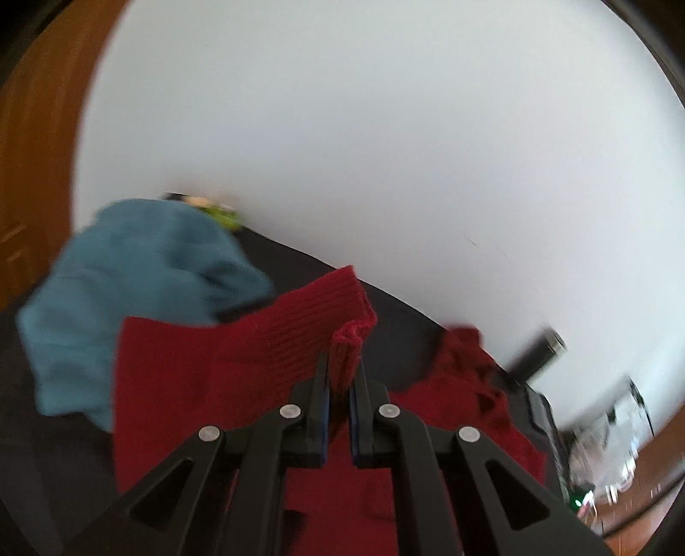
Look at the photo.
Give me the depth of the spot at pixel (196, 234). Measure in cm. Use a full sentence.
The spot at pixel (196, 234) has a depth from the camera of 27.0 centimeters.
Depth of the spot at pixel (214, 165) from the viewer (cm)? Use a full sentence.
Along the camera's viewing axis, the spot at pixel (214, 165) is 45.3 centimeters out.
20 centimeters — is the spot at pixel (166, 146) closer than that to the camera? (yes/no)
No
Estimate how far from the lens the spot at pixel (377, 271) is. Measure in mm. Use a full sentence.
In this image, the depth of the spot at pixel (377, 271) is roughly 536 millimeters.
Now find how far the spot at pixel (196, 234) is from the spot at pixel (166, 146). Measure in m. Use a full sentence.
The distance of the spot at pixel (166, 146) from the spot at pixel (196, 234) is about 0.381 meters.
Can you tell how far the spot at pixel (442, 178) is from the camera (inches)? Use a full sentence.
The spot at pixel (442, 178) sits 16.6 inches from the camera.
